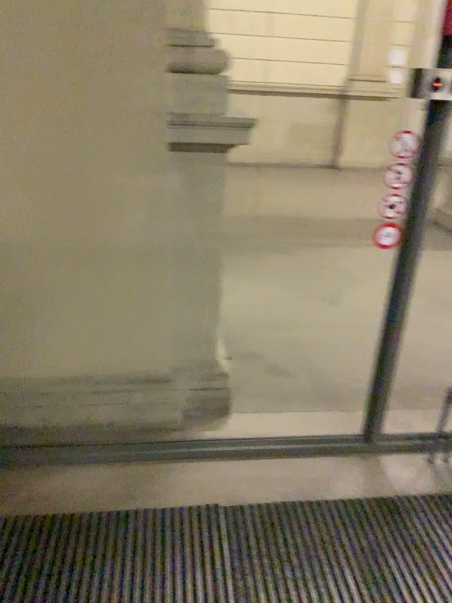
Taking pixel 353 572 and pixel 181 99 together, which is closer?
pixel 353 572

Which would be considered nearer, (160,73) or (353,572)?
(353,572)

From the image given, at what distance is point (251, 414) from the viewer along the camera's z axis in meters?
2.37

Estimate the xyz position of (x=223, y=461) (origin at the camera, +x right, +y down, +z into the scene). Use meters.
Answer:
(-0.01, 0.68, 2.04)

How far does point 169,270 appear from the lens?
206cm

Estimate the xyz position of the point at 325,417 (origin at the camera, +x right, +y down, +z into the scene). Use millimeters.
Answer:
(479, 585, 2395)

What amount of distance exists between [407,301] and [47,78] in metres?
1.51

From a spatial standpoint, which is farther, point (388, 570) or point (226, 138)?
point (226, 138)

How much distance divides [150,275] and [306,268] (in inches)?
95.8

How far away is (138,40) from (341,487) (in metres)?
1.80

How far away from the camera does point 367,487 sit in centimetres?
197

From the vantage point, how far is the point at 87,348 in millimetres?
2133

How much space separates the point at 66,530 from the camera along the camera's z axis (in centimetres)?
172

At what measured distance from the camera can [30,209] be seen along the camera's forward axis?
187 cm

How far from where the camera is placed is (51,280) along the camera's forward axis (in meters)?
1.99

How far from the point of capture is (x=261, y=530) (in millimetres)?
1749

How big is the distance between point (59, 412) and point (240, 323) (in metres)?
1.40

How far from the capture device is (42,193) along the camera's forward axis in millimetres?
1850

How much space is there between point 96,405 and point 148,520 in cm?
61

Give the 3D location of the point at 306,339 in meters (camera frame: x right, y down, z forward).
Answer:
(0.50, 0.27, 3.09)

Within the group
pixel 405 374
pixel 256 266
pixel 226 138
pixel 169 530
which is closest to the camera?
pixel 169 530

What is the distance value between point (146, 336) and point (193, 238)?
47 centimetres

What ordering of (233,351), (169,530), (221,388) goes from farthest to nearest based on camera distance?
(233,351) → (221,388) → (169,530)
